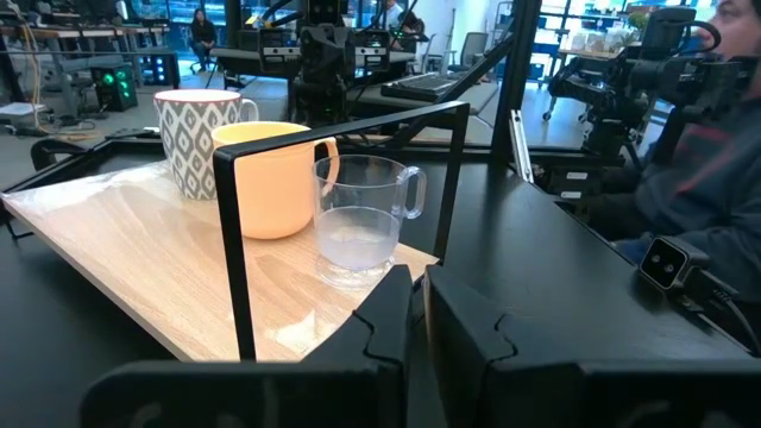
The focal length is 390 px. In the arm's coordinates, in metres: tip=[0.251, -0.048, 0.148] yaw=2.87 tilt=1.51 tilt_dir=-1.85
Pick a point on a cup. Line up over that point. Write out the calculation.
Cup: pixel (194, 111)
Going straight down, the gripper lands: below the picture
Error right in the picture ≈ -0.195 m
Error up in the picture ≈ 0.290 m
Picture right, in the arm's axes = (cos(yaw), sin(yaw)) = (cos(2.87), sin(2.87)) = (-0.963, 0.268)
Picture up, in the arm's axes = (-sin(yaw), cos(yaw)) = (-0.268, -0.963)
Move = error right · picture right + error up · picture up = -0.195 · (-0.963, 0.268) + 0.290 · (-0.268, -0.963) = (0.110, -0.332) m
Goal = tip + move = (0.251, -0.048) + (0.110, -0.332) = (0.361, -0.380) m
Distance to move = √(0.110² + (-0.332)²) = 0.350 m
Lined up before moving (within 0.02 m)? 0.350 ≥ 0.02, so no
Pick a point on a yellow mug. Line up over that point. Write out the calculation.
Yellow mug: pixel (274, 172)
Going straight down, the gripper lands: below the picture
Error right in the picture ≈ -0.098 m
Error up in the picture ≈ 0.210 m
Picture right, in the arm's axes = (cos(yaw), sin(yaw)) = (cos(2.87), sin(2.87)) = (-0.963, 0.268)
Picture up, in the arm's axes = (-sin(yaw), cos(yaw)) = (-0.268, -0.963)
Move = error right · picture right + error up · picture up = -0.098 · (-0.963, 0.268) + 0.210 · (-0.268, -0.963) = (0.038, -0.228) m
Goal = tip + move = (0.251, -0.048) + (0.038, -0.228) = (0.289, -0.276) m
Distance to move = √(0.038² + (-0.228)²) = 0.231 m
Lined up before moving (within 0.02 m)? 0.231 ≥ 0.02, so no
